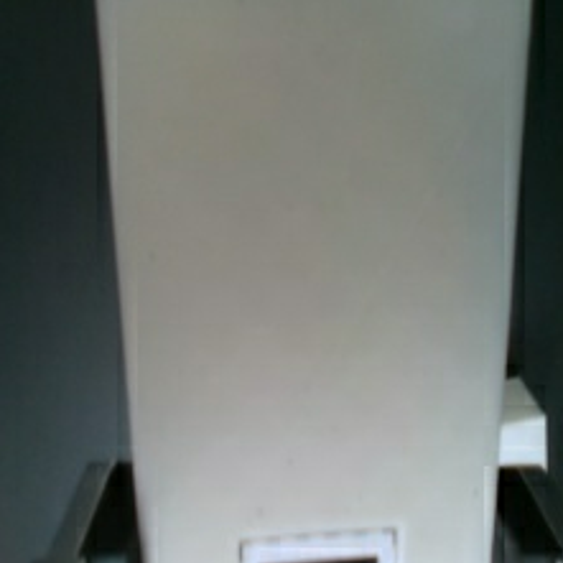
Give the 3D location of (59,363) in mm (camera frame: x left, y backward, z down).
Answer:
(132, -242, 27)

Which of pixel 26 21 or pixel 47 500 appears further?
pixel 47 500

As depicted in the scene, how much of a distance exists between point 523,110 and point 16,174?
28.0 centimetres

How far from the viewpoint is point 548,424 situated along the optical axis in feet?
0.80

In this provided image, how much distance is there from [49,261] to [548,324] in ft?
0.95

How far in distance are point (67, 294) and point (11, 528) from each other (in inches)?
4.05

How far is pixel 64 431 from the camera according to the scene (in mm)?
248

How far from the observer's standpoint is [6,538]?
26.2 cm

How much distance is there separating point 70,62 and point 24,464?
0.14m

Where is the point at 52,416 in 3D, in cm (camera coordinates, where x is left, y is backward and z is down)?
(14.0, -24.7, 4.6)

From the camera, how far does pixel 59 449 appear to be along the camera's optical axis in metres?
0.25

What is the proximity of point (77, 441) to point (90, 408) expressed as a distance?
0.052 ft

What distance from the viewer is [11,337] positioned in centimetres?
24.1

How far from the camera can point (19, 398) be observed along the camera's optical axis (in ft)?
0.81

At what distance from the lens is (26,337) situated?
24.1 cm

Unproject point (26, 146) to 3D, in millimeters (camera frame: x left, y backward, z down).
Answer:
(140, -223, -42)

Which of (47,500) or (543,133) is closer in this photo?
(543,133)

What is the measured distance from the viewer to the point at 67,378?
0.24 meters

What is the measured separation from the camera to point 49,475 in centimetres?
25.3

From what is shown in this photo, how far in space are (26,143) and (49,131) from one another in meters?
0.01
